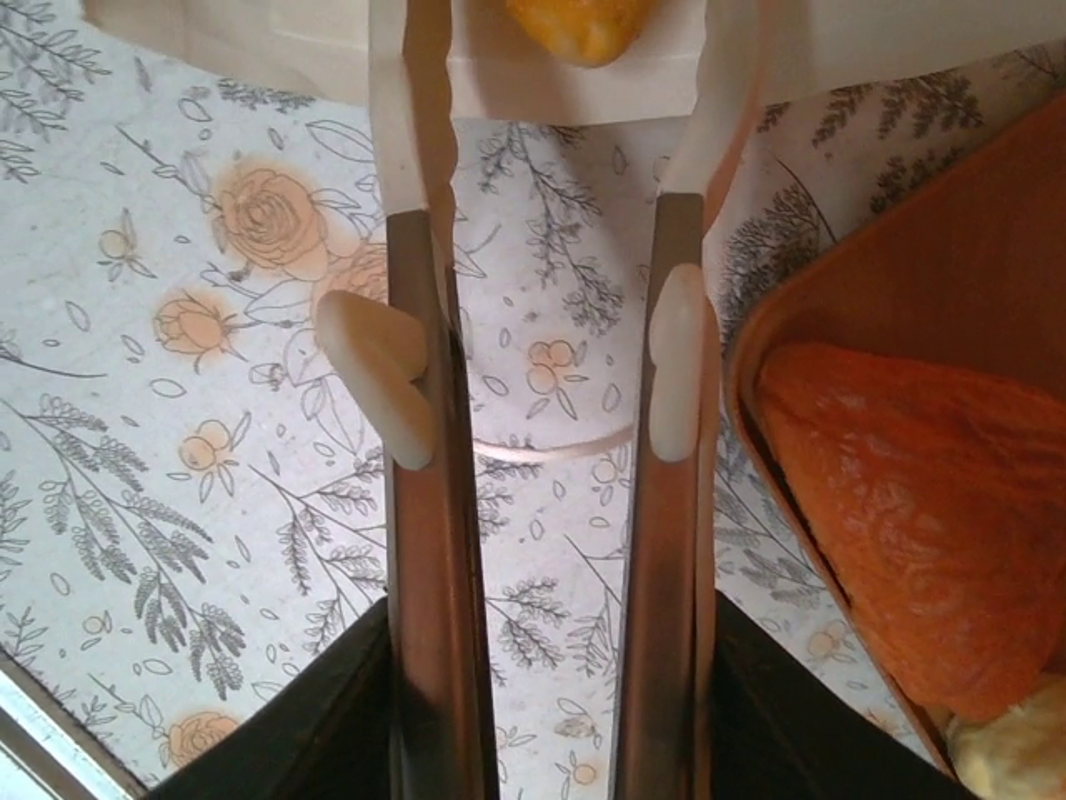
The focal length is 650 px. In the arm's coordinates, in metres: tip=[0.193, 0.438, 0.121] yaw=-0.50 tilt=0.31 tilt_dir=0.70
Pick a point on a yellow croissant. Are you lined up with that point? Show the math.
Yellow croissant: pixel (583, 32)
Going straight down, the gripper lands at: (505, 446)
Gap right in the picture ≈ 0.019 m
Gap up in the picture ≈ 0.106 m
Picture right, in the arm's axes = (cos(yaw), sin(yaw)) = (cos(-0.50), sin(-0.50)) = (0.878, -0.479)
Picture up, in the arm's axes = (-sin(yaw), cos(yaw)) = (0.479, 0.878)
Move = gap right × picture right + gap up × picture up = 0.019 × (0.878, -0.479) + 0.106 × (0.479, 0.878) = (0.067, 0.084) m
New position = tip + move = (0.193, 0.438) + (0.067, 0.084) = (0.260, 0.522) m
Distance to move = √(0.067² + 0.084²) = 0.107 m
Lined up (within 0.02 m)? 0.107 ≥ 0.02, so no
